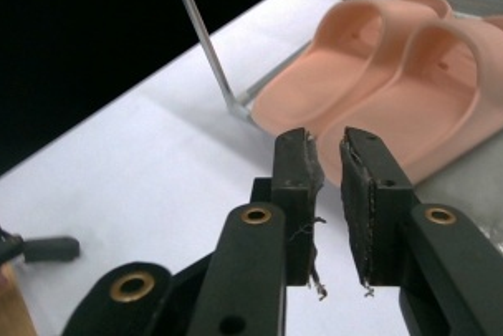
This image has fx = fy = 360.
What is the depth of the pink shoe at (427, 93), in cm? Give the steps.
Actual span ≈ 10.0 cm
Edges: (403, 57), (466, 151)
Span in the image = √((466 - 403)² + (151 - 57)²) = 113 px
Distance from the camera = focal length × actual span / span in the image = 360 × 10.0 / 113 = 31.9 cm
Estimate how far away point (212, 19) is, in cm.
104.4
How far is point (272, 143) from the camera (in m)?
0.362
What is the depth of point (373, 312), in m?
0.239
